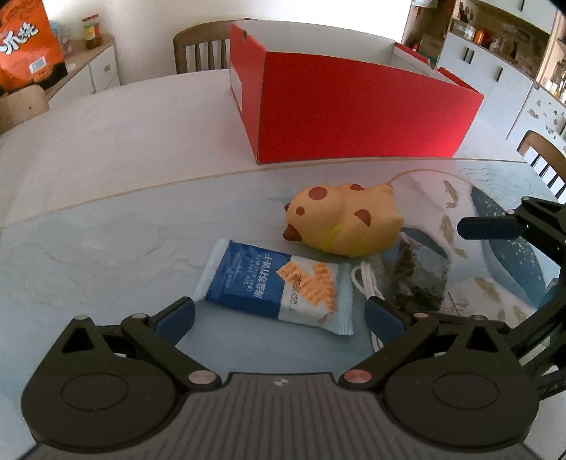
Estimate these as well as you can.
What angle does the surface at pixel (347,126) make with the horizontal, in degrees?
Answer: 87 deg
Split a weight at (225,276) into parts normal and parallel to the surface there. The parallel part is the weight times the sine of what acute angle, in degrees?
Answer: 9 deg
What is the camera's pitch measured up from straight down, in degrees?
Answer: 38 deg
